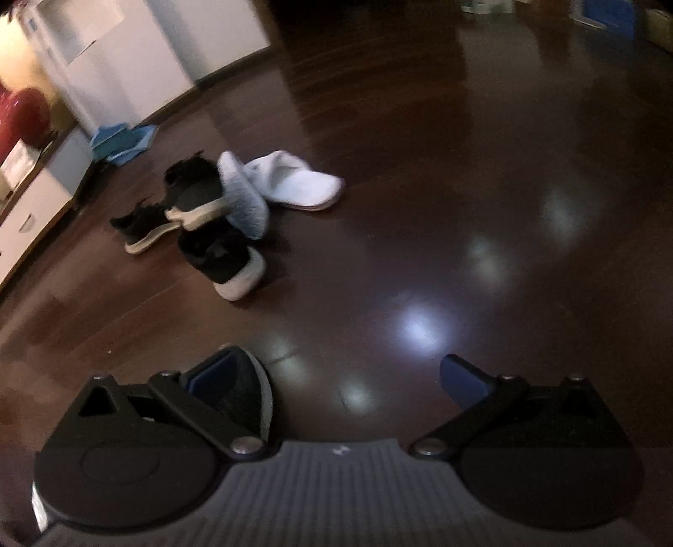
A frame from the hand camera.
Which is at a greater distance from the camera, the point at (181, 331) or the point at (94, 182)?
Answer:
The point at (94, 182) is deeper.
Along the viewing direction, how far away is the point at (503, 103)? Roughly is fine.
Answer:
It's about 22 inches away.
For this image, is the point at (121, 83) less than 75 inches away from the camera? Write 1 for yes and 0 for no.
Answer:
1
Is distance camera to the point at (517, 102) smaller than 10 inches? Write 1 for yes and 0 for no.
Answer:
0
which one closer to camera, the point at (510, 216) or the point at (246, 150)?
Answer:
That would be the point at (510, 216).
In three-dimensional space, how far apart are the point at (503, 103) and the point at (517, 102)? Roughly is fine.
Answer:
I get 2 inches.
